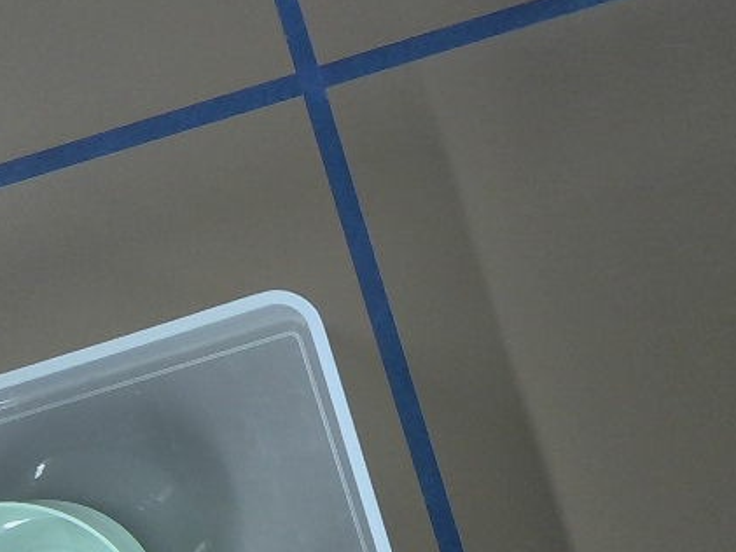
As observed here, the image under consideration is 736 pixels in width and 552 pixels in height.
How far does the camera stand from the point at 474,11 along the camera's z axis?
0.355 meters

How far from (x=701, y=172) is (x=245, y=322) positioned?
0.674 feet

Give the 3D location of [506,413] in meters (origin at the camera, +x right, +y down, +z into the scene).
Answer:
(0.059, 0.059, 0.351)

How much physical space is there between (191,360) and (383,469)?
0.313ft

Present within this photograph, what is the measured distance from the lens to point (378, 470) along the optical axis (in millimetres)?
350

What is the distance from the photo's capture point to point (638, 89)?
35.5cm

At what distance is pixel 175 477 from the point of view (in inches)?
13.61

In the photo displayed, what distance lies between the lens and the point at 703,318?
1.159ft

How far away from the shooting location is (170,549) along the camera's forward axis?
0.345m

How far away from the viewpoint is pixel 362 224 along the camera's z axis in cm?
35.2

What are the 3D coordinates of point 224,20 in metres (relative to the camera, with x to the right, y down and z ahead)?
(-0.062, -0.110, 0.353)

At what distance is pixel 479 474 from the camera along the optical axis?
350 millimetres

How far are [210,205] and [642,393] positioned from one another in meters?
0.202

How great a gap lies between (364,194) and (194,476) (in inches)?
5.59

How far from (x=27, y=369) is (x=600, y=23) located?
0.269 m

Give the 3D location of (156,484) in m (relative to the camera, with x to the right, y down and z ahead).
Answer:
(-0.092, 0.090, 0.345)

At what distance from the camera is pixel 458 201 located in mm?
353

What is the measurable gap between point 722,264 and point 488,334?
0.103 meters
